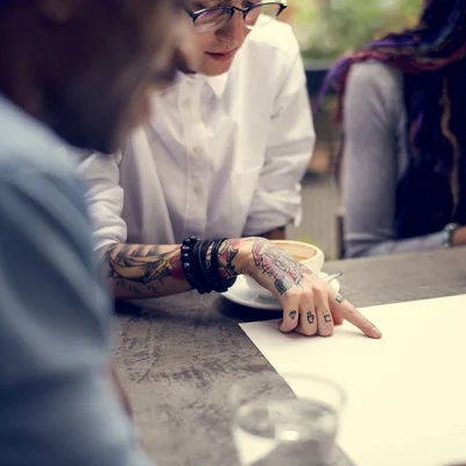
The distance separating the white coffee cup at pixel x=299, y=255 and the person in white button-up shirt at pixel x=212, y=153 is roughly 0.3 m.
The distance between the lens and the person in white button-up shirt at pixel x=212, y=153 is 1.8 m.
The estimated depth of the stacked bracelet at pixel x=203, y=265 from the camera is 1.6 m.
